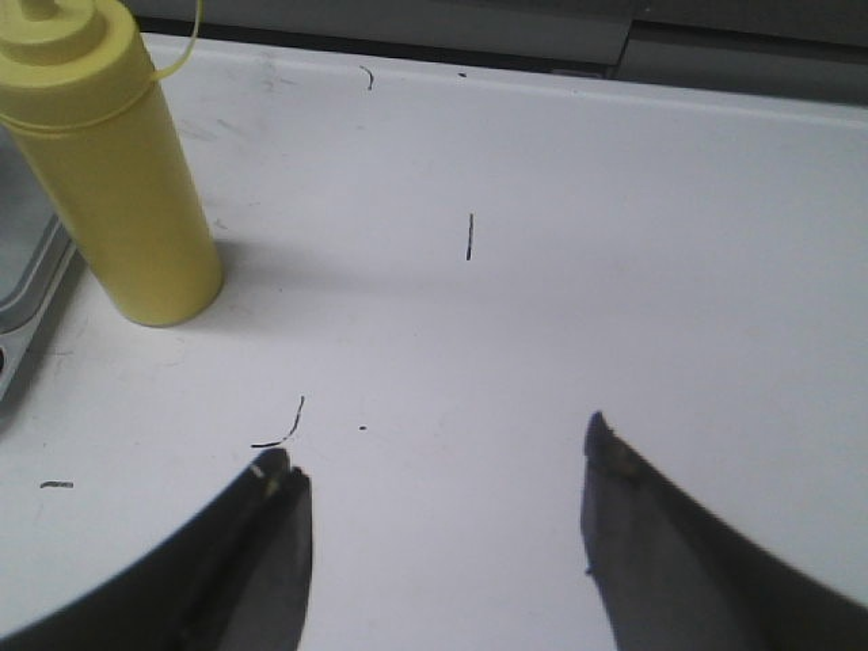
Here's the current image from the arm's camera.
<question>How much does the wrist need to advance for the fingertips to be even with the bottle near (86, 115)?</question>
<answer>16.4 centimetres.</answer>
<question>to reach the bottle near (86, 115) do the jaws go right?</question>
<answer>No.</answer>
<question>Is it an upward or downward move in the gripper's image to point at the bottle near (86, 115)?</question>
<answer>Up.</answer>
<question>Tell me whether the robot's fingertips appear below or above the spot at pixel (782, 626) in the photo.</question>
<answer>Above.</answer>
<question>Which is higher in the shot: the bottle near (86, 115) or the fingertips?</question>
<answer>The bottle near (86, 115).</answer>
